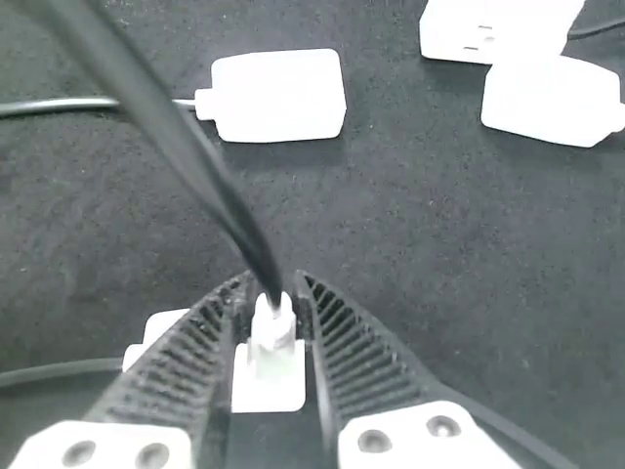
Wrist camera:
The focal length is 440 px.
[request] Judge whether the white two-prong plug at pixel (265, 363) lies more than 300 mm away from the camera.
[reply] No
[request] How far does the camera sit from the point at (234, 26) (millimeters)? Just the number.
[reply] 190
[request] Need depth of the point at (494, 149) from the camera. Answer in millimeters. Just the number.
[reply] 184
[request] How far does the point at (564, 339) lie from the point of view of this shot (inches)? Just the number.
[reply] 6.5
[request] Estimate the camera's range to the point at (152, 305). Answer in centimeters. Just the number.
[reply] 15.8
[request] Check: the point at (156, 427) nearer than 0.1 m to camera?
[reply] Yes
